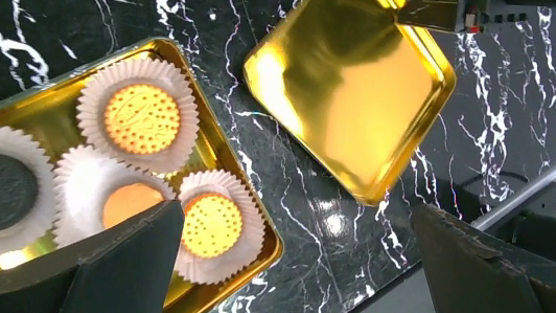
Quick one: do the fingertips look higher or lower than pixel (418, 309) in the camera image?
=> The fingertips are higher in the camera image.
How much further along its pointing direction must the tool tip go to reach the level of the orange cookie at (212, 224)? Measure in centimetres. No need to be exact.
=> Something like 8cm.
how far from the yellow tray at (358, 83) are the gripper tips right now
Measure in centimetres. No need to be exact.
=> The yellow tray at (358, 83) is 25cm away.
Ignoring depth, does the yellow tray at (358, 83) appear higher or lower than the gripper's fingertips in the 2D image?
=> The yellow tray at (358, 83) is higher in the 2D image.
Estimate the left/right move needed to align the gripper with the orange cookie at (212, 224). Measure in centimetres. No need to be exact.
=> Roughly 7cm left for the orange cookie at (212, 224).
